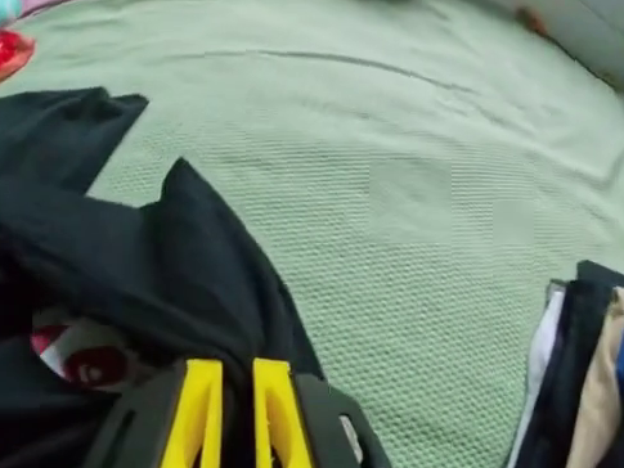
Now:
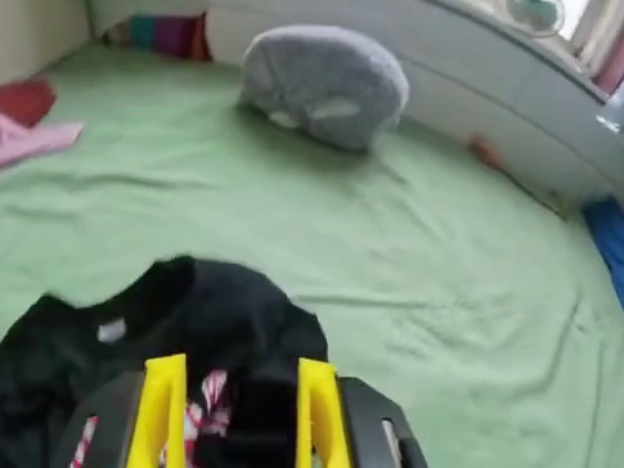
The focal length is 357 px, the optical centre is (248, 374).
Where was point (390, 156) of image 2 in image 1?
[433, 0]
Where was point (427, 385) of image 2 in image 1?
[479, 137]
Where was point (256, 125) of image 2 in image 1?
out of view
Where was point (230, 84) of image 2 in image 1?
out of view
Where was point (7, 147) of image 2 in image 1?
out of view
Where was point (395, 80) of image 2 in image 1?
out of view
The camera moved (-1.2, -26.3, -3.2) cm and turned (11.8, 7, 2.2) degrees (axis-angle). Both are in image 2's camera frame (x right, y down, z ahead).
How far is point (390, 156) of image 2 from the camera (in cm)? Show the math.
In image 1: (433, 0)
Lens distortion: too large to triangulate
Depth ≈ 80.6 cm
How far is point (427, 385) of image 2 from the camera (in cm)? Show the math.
In image 1: (479, 137)
Lens distortion: too large to triangulate
Depth ≈ 48.9 cm
